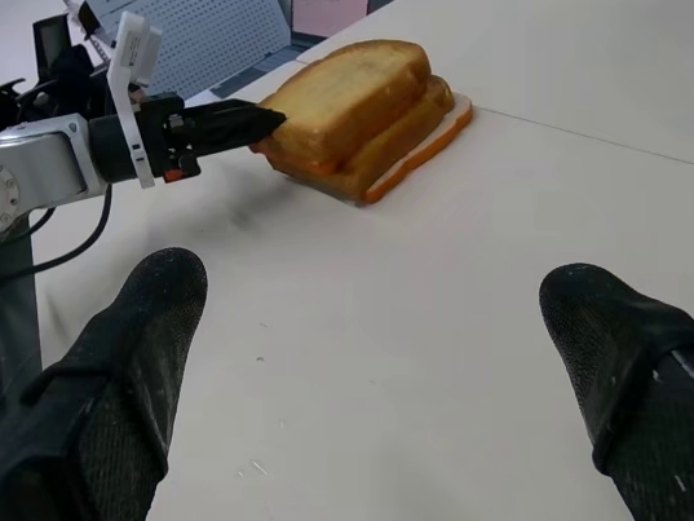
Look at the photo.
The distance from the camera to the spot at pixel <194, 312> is 3.8 inches.
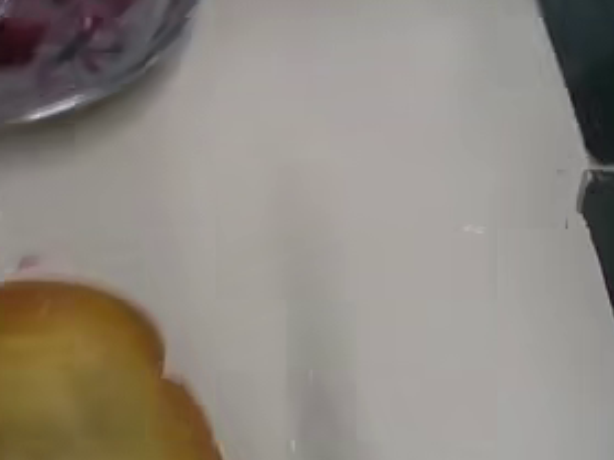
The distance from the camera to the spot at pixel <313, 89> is 11.0 inches.
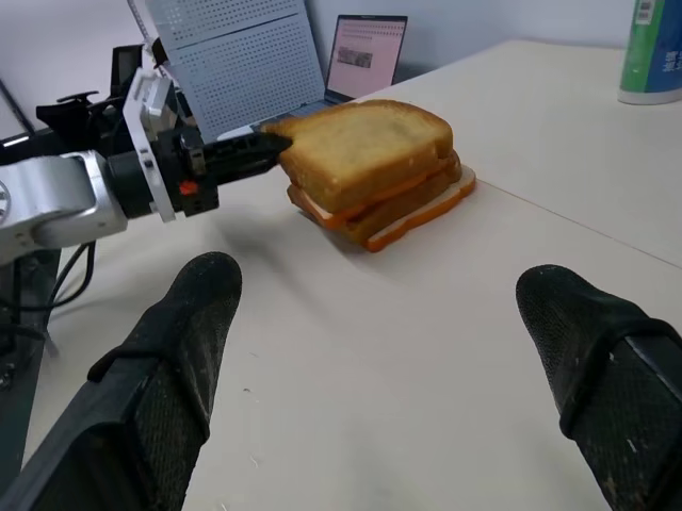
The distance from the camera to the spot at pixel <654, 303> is 9.3 inches.
